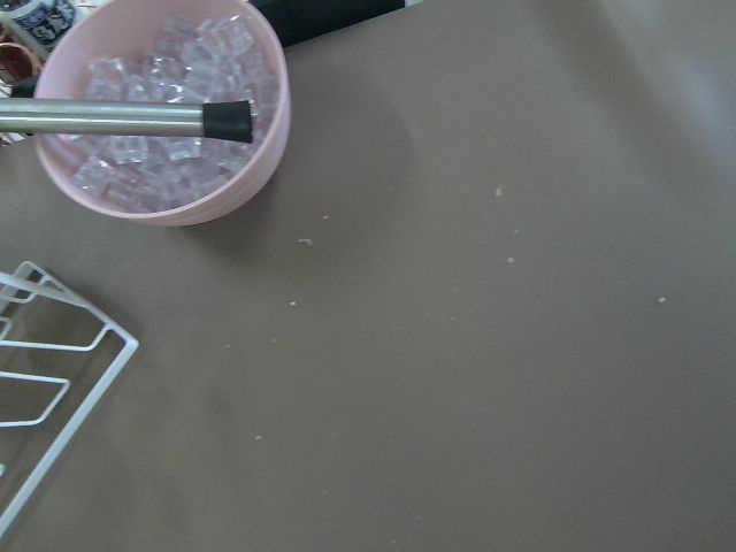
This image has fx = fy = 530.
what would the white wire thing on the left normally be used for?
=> it looks like a rack, which is normally used for holding or drying things like dishes.
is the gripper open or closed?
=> can't tell, its jaws aren't clearly in view
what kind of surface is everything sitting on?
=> a plain grey-brown tabletop
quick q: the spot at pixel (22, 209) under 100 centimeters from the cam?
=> yes
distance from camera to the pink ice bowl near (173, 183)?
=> 42.6 centimeters
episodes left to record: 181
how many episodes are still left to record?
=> 181 episodes
